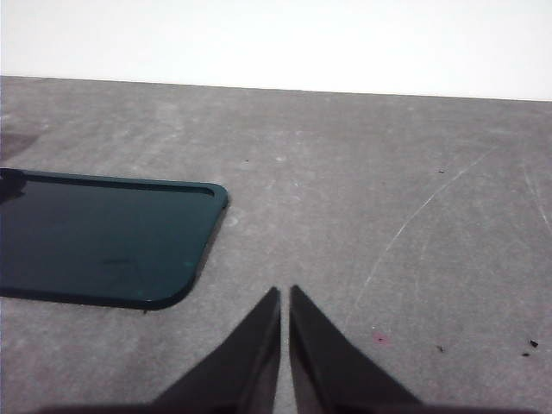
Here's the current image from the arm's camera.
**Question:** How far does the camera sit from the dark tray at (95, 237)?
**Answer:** Approximately 13.0 inches.

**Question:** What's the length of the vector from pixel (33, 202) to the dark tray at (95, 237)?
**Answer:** Approximately 3.8 inches.

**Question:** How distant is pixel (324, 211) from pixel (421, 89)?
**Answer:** Approximately 16.5 inches.

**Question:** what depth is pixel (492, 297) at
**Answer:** Approximately 11.2 inches.

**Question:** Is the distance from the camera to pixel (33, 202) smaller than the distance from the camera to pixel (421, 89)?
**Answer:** Yep.

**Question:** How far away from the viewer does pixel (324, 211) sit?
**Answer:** Approximately 14.8 inches.

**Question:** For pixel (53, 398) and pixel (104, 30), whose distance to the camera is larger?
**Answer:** Pixel (104, 30).

